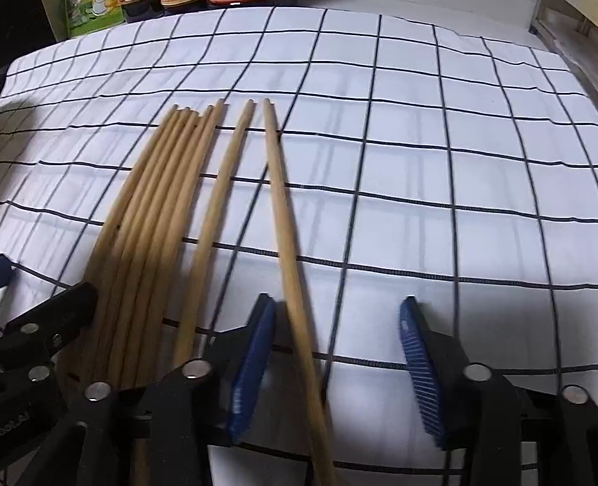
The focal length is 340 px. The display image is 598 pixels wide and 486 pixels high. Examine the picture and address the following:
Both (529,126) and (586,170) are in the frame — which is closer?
(586,170)

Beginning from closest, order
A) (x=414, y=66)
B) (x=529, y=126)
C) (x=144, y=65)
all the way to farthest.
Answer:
(x=529, y=126) → (x=414, y=66) → (x=144, y=65)

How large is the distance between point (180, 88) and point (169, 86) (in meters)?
0.014

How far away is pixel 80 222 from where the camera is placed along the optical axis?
16.4cm

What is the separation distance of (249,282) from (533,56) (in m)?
0.289

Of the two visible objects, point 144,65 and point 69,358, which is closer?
point 69,358

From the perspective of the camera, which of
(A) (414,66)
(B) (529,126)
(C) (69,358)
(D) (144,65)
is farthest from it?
(D) (144,65)

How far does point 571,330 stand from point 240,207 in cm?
16.2

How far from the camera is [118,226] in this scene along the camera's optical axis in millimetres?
158

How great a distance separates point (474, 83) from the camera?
0.643ft

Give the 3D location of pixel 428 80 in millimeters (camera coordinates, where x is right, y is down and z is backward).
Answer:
(87, -113, -202)

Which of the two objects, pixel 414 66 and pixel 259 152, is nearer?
pixel 259 152

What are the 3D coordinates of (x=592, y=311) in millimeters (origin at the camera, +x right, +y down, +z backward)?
(129, 33, -107)

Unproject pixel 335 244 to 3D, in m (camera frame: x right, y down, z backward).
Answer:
(0.016, 0.000, -0.145)

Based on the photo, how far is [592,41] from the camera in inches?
9.25

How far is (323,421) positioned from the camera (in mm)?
106

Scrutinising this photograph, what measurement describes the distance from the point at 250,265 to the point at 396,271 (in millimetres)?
61

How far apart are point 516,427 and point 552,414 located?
0.017m

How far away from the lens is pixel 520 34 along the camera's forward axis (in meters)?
0.277

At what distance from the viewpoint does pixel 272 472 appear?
0.098 metres

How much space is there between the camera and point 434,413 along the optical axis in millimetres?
71

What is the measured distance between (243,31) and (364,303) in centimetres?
24.7

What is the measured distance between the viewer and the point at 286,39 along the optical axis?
23.5 cm
